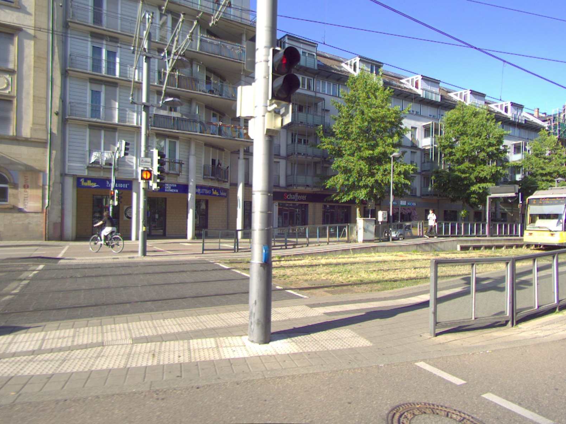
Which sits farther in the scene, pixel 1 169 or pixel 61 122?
pixel 61 122

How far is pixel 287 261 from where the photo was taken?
12.0 meters

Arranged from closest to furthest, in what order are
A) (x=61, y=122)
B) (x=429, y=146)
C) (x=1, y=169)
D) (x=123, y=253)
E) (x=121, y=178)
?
(x=123, y=253) → (x=1, y=169) → (x=61, y=122) → (x=121, y=178) → (x=429, y=146)

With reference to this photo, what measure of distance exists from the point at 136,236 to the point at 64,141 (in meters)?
6.98

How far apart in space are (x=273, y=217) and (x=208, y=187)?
7580 mm

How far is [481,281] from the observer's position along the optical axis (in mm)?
7984

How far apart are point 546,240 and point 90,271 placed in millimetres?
21345

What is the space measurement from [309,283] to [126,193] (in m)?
21.9

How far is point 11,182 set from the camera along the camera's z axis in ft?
62.4

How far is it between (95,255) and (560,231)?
22169 mm

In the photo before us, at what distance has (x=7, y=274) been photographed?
8304 mm

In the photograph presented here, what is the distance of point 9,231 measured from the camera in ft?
62.4

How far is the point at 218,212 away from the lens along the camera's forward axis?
29379mm

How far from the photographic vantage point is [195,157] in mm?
25394

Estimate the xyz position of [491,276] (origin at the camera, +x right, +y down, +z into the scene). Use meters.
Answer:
(4.94, 1.46, 8.41)

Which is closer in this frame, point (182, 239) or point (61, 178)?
point (61, 178)

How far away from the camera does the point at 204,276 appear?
8.61m

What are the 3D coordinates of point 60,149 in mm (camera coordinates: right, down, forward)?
(-13223, -3552, 20320)

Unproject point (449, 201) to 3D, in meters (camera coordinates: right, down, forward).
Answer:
(20.87, -1.23, 44.38)

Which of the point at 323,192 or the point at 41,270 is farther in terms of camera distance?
the point at 323,192

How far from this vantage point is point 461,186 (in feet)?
119

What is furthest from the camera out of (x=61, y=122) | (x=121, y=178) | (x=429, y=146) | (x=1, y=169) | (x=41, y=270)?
(x=429, y=146)

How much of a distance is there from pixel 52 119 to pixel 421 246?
21545 millimetres
